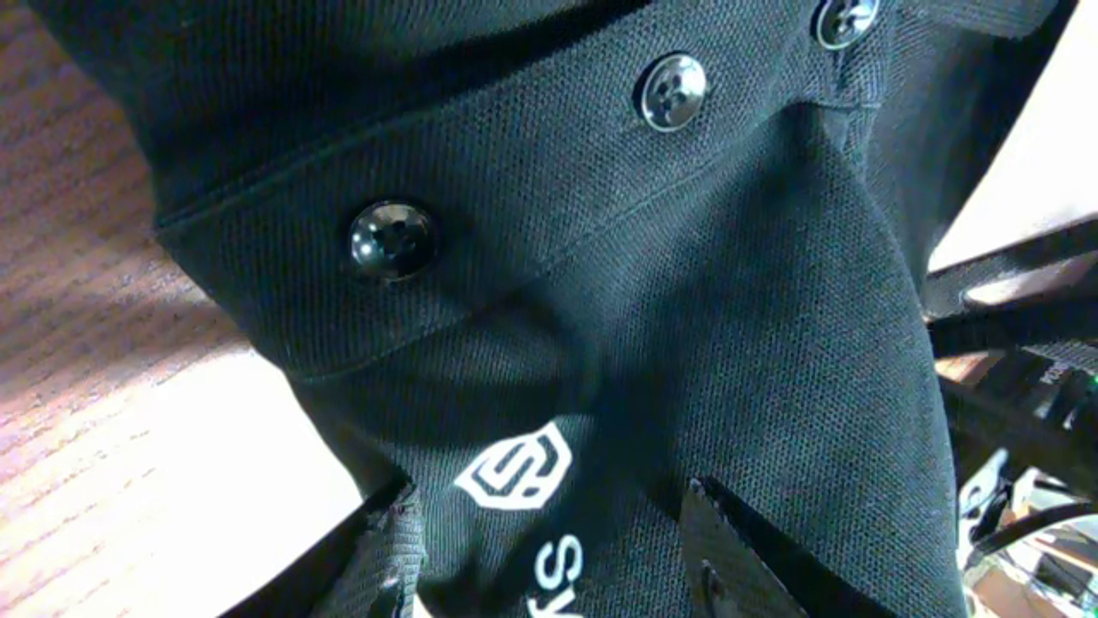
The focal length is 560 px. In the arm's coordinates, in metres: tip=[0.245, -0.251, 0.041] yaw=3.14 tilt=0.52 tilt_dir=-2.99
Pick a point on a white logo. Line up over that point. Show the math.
White logo: at (512, 467)
Going straight down, the gripper lands at: (531, 487)
Gap right in the picture: about -0.004 m
Gap up in the picture: about 0.005 m
Picture right, in the arm's axes = (cos(yaw), sin(yaw)) = (cos(3.14), sin(3.14)) = (-1.000, 0.002)
Picture up, in the arm's axes = (-sin(yaw), cos(yaw)) = (-0.002, -1.000)
Move = gap right * picture right + gap up * picture up = -0.004 * (-1.000, 0.002) + 0.005 * (-0.002, -1.000) = (0.004, -0.005) m
New position = tip + move = (0.245, -0.251) + (0.004, -0.005) = (0.249, -0.256) m
Distance to move = sqrt(0.004^2 + (-0.005)^2) = 0.006 m
Lined up before moving (within 0.02 m)? 0.006 < 0.02, so yes
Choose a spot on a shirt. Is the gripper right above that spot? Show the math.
Shirt: at (687, 309)
Going straight down, the gripper lands at: (531, 487)
Gap right in the picture: about 0.031 m
Gap up in the picture: about 0.029 m
Picture right, in the arm's axes = (cos(yaw), sin(yaw)) = (cos(3.14), sin(3.14)) = (-1.000, 0.002)
Picture up, in the arm's axes = (-sin(yaw), cos(yaw)) = (-0.002, -1.000)
Move = gap right * picture right + gap up * picture up = 0.031 * (-1.000, 0.002) + 0.029 * (-0.002, -1.000) = (-0.031, -0.029) m
New position = tip + move = (0.245, -0.251) + (-0.031, -0.029) = (0.214, -0.280) m
Distance to move = sqrt((-0.031)^2 + (-0.029)^2) = 0.042 m
Lined up (within 0.02 m)? 0.042 >= 0.02, so no
